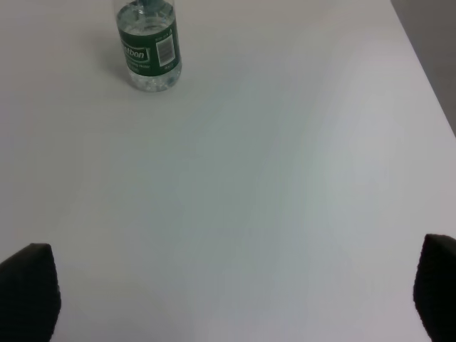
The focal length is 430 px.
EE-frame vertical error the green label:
1.9 centimetres up
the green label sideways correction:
8.4 centimetres to the left
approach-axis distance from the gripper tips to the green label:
36.2 centimetres
